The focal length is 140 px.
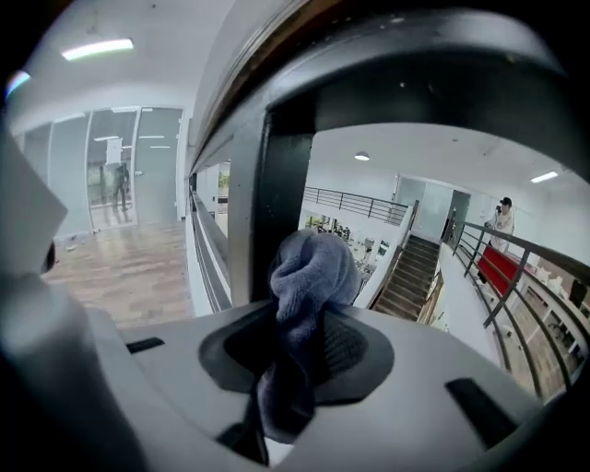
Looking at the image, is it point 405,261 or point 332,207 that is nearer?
point 405,261

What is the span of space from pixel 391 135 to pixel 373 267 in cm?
517.5

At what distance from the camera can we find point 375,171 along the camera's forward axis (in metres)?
5.343

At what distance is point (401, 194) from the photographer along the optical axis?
5827mm

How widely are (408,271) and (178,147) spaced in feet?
22.362

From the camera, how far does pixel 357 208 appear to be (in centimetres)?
611.5

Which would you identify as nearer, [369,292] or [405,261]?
[369,292]

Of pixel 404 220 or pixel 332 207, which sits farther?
pixel 332 207

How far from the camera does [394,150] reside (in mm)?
4192

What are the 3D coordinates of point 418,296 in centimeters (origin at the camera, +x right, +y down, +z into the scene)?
(340.0, 179.3, 295.3)

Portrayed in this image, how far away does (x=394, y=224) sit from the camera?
5.184 m

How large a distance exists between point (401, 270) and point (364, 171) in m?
4.467

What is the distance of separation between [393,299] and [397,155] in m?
5.028

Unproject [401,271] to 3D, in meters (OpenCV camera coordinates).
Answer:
(3.260, 1.218, 3.641)

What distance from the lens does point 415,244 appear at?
13.251 feet

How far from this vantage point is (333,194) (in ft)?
22.867

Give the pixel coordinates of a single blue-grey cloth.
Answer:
(308, 272)

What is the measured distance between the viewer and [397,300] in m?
3.138
